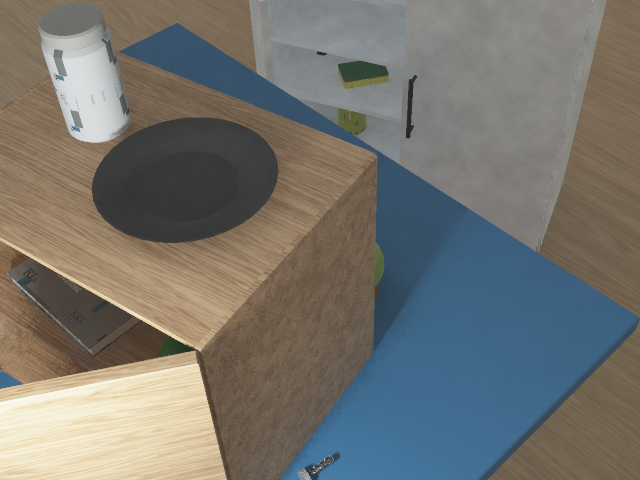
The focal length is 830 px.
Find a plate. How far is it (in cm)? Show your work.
Position in the image: (185, 180)
Edge pixels: (93, 198), (276, 161)
Size in pixels = √((276 − 93)² + (198 − 161)²) = 187 px
True size ≈ 16.6 cm
Distance = focal length × true size ÷ size in pixels = 830 × 16.6 ÷ 187 = 73.7 cm
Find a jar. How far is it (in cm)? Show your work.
Position in the image: (85, 72)
Edge pixels: (53, 82), (117, 62)
Size in pixels = √((117 − 53)² + (82 − 62)²) = 67 px
True size ≈ 6.0 cm
Distance = focal length × true size ÷ size in pixels = 830 × 6.0 ÷ 67 = 74.3 cm
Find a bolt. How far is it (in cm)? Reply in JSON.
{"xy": [314, 469], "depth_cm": 89.3}
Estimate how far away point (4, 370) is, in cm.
100.4
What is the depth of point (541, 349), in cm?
100.5
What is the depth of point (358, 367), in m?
0.982
